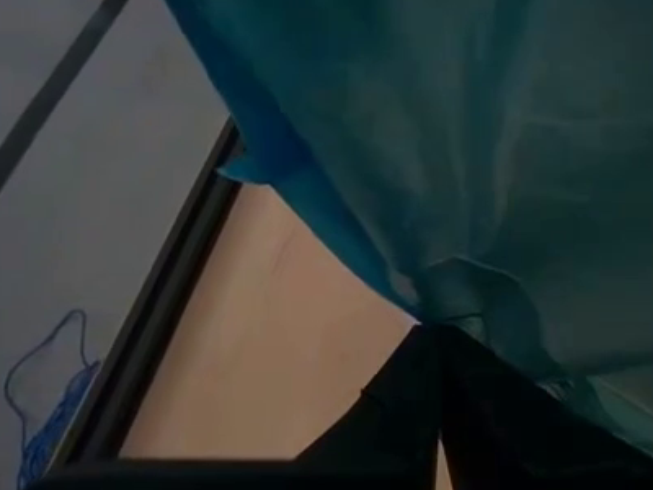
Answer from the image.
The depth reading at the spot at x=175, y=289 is 0.305 m.
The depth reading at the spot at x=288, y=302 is 0.295 m.
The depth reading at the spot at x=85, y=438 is 0.282 m.
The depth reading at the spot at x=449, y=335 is 0.095 m.
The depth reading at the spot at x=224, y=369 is 0.285 m.
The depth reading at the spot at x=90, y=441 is 0.280 m.
